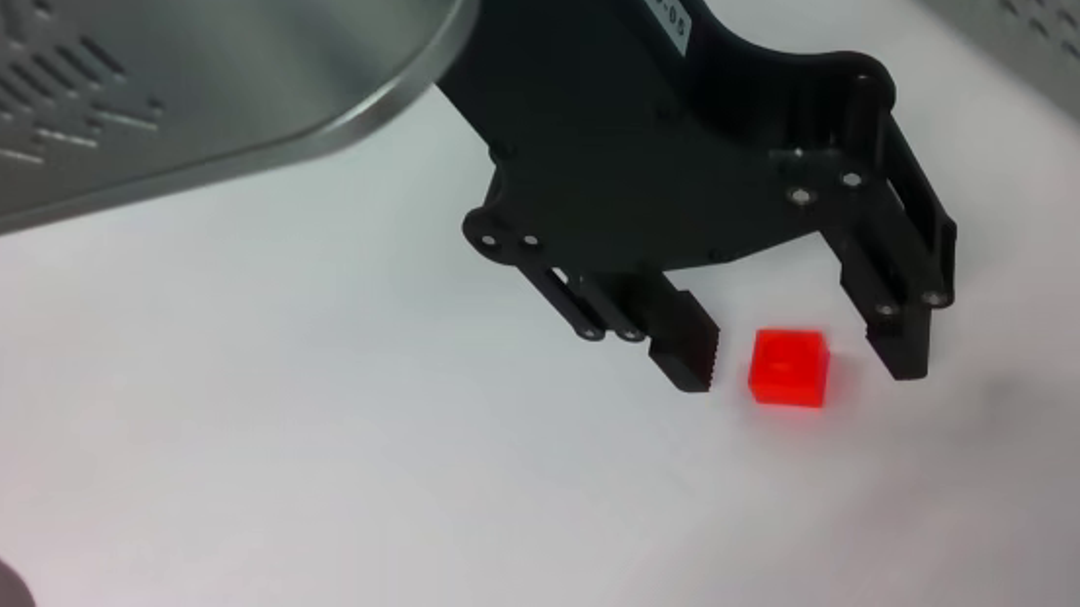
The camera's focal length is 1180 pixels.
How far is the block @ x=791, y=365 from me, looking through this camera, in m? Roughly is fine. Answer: 0.28 metres or so.
